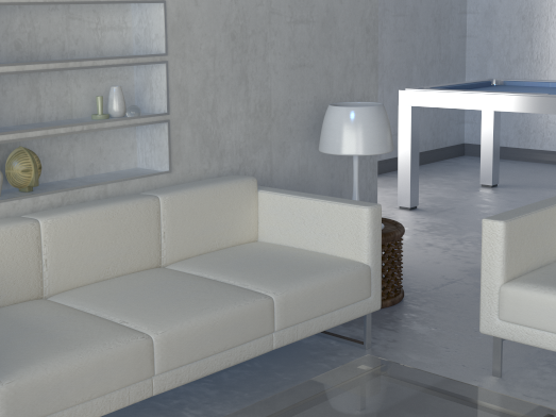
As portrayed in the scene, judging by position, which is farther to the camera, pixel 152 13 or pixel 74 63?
pixel 152 13

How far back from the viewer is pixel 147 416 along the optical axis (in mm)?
3244

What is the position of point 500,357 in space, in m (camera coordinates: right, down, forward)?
(0.82, 0.55, 3.59)

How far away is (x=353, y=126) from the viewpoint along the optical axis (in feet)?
14.1

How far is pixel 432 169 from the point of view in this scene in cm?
819

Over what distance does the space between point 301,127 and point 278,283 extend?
1.37 meters

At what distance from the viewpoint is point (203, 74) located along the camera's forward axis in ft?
13.6

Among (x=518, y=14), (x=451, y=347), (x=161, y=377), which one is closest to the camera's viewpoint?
(x=161, y=377)

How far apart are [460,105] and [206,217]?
276cm

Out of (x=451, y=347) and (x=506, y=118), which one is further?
(x=506, y=118)

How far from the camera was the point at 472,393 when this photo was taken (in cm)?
297

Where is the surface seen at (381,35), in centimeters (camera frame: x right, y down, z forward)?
(84, -142, 778)

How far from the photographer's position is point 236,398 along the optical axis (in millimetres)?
3401

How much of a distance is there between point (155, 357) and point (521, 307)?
52.8 inches

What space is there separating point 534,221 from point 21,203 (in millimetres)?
1935

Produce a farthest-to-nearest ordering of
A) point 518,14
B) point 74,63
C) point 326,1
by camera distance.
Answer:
point 518,14 → point 326,1 → point 74,63

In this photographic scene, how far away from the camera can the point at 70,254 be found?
11.2ft

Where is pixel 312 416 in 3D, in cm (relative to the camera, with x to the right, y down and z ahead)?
(10, 61, 280)

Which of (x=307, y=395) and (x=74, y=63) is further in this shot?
(x=74, y=63)

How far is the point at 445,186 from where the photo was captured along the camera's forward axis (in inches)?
292

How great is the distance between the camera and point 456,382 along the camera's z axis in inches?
120

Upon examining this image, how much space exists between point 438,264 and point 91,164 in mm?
2088

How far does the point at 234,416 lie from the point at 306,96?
2.22 meters
